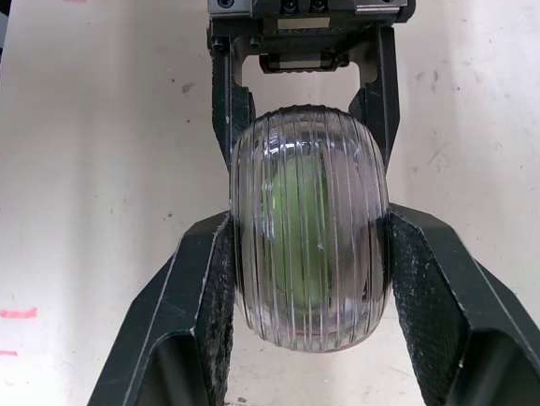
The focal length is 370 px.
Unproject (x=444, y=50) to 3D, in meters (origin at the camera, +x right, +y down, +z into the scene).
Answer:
(0.103, -0.090, 0.212)

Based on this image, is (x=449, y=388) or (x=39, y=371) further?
(x=39, y=371)

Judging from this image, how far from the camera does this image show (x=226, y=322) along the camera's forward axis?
8.1 centimetres

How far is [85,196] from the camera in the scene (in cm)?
20.4

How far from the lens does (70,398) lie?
7.26 inches

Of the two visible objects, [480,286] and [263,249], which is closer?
[480,286]

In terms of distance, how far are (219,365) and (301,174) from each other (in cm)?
4.5

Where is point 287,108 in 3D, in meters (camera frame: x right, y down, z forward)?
(0.005, -0.029, 0.111)

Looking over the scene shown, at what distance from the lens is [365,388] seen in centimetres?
17.8

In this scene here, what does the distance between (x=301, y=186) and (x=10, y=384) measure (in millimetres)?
198

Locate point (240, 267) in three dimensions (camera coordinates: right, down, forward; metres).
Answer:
(-0.007, 0.016, 0.093)

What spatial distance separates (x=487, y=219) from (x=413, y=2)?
122 millimetres

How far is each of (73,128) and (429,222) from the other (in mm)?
206

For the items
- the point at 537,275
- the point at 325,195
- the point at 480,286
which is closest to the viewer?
the point at 480,286

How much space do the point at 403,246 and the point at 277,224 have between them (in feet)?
0.095

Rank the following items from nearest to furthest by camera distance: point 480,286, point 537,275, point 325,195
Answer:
point 480,286
point 325,195
point 537,275

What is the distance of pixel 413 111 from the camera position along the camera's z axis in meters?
0.205

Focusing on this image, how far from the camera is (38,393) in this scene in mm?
186

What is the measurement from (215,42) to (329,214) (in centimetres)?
8.5

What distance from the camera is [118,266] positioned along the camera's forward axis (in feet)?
0.639

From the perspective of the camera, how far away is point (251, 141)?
10.1cm

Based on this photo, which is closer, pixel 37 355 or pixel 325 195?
pixel 325 195

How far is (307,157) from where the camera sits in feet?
0.294
